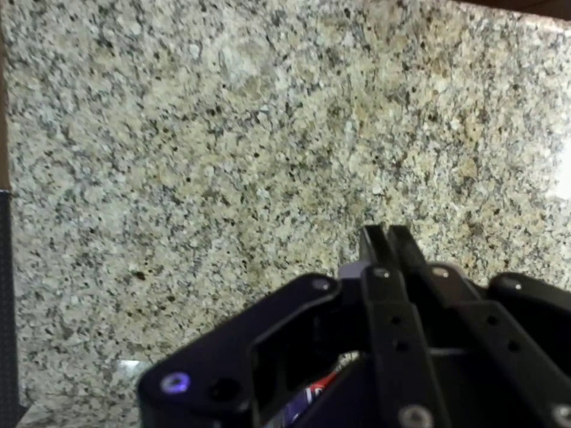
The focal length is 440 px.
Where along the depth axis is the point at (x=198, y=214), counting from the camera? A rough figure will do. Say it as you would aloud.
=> Forty-seven centimetres.
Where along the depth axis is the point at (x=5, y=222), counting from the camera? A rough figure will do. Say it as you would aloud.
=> One hundred thirty-seven centimetres.
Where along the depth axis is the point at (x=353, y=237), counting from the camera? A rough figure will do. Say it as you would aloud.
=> Forty-eight centimetres.
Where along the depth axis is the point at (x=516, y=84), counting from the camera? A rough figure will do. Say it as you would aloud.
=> Forty-four centimetres.
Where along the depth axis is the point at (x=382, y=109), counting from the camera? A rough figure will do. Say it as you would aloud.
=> Forty-four centimetres.
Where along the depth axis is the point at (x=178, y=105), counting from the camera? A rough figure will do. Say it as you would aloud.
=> Forty-four centimetres.
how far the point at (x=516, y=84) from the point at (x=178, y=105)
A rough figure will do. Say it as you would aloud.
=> Thirty-five centimetres.
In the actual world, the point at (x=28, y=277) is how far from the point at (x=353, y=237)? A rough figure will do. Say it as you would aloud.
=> Thirty-five centimetres.
